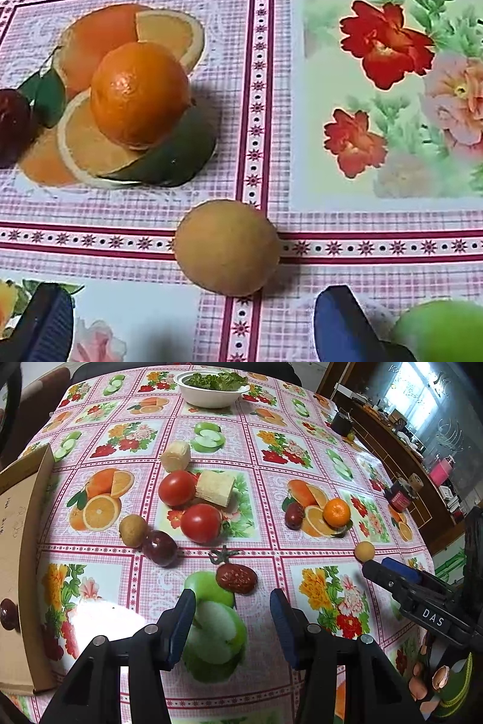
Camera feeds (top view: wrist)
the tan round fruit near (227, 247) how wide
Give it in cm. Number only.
2.9
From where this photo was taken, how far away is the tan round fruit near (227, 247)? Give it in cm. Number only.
13.3
